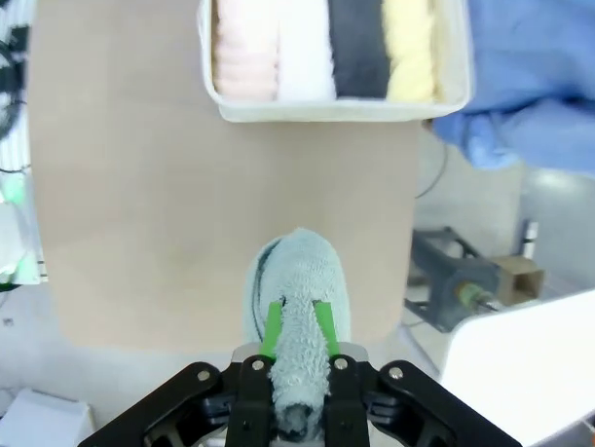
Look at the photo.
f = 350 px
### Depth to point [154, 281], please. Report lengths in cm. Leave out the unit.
50.7

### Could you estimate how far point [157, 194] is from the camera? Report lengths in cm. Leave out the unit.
47.4

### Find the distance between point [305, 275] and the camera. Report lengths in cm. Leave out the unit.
15.6

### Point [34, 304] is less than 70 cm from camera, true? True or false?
false

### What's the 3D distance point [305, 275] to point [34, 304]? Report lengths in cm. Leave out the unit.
181.9

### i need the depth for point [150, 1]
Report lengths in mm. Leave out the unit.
397

